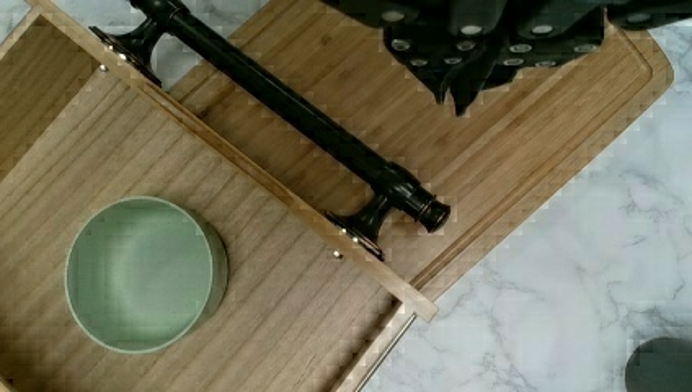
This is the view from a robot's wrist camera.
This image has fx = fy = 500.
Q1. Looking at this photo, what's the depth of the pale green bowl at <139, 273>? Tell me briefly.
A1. About 41.1 centimetres from the camera.

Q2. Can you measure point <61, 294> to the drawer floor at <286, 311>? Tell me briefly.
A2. About 19.0 centimetres.

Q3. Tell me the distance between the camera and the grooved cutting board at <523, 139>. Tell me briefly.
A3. 42.8 centimetres, roughly.

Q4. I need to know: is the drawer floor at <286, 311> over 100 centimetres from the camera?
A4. no

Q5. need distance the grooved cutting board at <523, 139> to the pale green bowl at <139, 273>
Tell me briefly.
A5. ~33.7 centimetres

